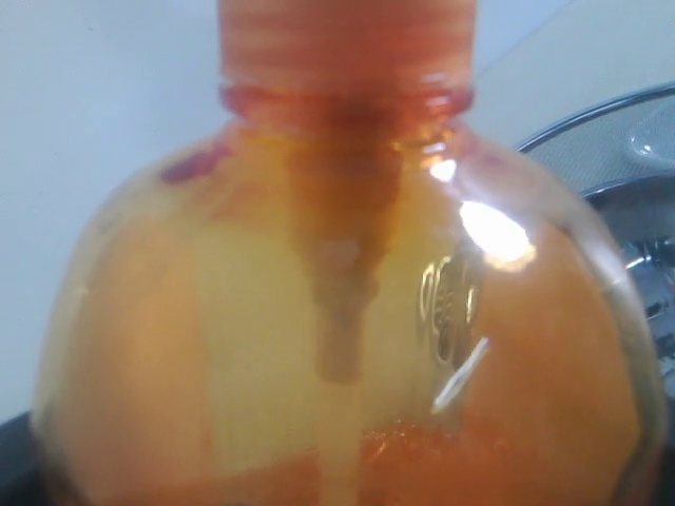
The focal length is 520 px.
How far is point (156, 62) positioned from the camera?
38.1cm

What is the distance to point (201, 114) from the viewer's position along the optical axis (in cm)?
40.1

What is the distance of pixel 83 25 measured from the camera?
35.2cm

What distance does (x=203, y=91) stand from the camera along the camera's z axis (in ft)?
1.306

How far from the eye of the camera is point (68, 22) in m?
0.348

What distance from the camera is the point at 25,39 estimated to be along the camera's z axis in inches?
13.35

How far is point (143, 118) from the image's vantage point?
0.384 m

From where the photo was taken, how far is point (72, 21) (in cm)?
35.0
